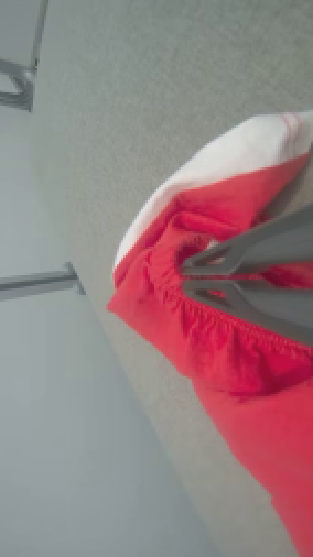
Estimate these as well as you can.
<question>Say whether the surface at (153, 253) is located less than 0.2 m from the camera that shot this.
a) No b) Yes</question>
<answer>b) Yes</answer>
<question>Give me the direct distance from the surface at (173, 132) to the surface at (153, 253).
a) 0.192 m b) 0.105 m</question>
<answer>b) 0.105 m</answer>
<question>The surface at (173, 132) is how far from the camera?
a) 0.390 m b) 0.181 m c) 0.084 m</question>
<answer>b) 0.181 m</answer>
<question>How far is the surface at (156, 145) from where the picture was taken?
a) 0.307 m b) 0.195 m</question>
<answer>b) 0.195 m</answer>
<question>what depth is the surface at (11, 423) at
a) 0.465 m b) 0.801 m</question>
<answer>a) 0.465 m</answer>
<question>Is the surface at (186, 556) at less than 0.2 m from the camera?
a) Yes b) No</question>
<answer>b) No</answer>
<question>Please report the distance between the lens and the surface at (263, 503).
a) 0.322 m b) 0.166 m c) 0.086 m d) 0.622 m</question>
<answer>b) 0.166 m</answer>
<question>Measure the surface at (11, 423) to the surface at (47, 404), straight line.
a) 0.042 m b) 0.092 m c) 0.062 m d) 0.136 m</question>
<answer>c) 0.062 m</answer>
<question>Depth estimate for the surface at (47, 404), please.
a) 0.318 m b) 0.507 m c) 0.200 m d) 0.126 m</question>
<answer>b) 0.507 m</answer>
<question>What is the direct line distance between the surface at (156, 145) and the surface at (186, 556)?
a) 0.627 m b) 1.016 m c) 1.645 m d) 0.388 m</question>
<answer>a) 0.627 m</answer>
